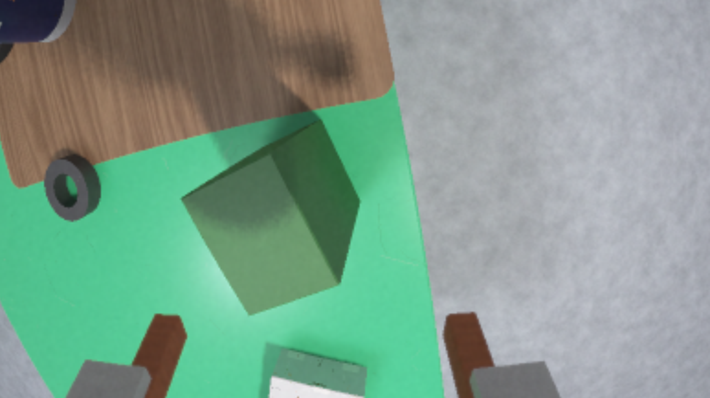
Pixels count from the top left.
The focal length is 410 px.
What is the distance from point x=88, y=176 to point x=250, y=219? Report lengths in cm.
23
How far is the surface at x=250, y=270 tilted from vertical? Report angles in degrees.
90
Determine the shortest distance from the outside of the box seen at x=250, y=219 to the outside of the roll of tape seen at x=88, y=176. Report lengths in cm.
16
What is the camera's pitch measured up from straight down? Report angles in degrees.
18
